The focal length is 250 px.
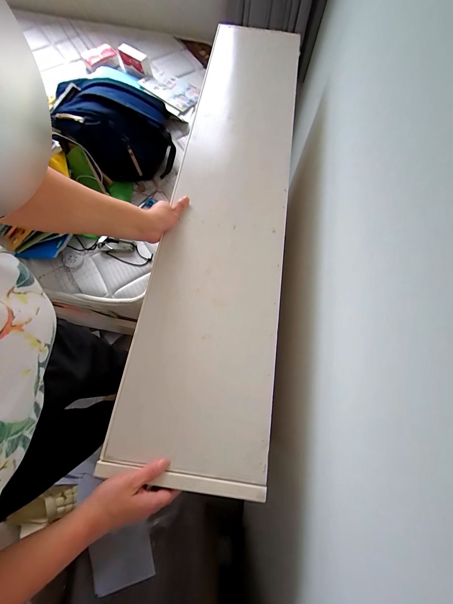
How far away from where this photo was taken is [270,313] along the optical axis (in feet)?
1.576

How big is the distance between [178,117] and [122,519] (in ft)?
4.329

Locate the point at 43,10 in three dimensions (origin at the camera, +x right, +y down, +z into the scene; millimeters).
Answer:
(-967, -1540, 1328)

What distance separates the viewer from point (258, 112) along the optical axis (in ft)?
3.209

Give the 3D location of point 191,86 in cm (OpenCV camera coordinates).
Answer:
(-16.2, -100.1, 116.8)

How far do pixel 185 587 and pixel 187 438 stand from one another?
0.988m

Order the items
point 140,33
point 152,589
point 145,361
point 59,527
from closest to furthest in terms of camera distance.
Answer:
point 59,527, point 145,361, point 152,589, point 140,33

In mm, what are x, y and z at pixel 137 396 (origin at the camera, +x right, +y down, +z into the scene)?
(-149, 159, 424)

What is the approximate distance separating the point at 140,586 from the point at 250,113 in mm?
1877

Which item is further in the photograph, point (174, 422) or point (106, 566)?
point (106, 566)

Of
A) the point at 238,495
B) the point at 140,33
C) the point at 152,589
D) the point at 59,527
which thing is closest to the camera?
the point at 59,527

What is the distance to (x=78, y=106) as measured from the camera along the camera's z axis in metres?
0.812

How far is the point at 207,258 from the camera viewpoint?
51.8cm

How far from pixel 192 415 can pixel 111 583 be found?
1.078 m

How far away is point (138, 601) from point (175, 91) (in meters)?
2.098

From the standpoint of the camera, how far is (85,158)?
881 millimetres

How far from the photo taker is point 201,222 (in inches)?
21.48

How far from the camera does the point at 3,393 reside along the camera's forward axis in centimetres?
20.6

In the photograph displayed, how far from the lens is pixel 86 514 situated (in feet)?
1.003

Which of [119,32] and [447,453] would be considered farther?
[119,32]

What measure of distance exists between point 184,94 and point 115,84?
13.53 inches

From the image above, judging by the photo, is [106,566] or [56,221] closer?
[56,221]

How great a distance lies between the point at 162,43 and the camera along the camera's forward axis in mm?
1298
